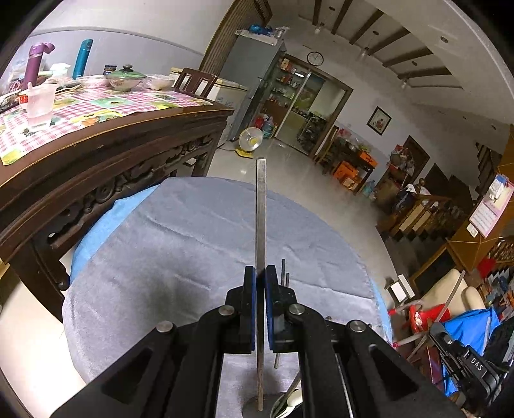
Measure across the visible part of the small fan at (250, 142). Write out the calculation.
Real size ≈ 27.9 cm
Endpoints: (239, 137), (258, 146)
Size in pixels = √((258 − 239)² + (146 − 137)²) = 21 px
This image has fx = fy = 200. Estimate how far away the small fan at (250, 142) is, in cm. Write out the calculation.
Depth = focal length × real size / size in pixels = 200 × 27.9 / 21 = 265.7 cm
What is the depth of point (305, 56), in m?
3.089
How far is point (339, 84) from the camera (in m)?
3.301
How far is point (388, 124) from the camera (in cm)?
345.4
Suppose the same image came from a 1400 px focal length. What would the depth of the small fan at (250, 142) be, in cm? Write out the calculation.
Depth = focal length × real size / size in pixels = 1400 × 27.9 / 21 = 1860.0 cm
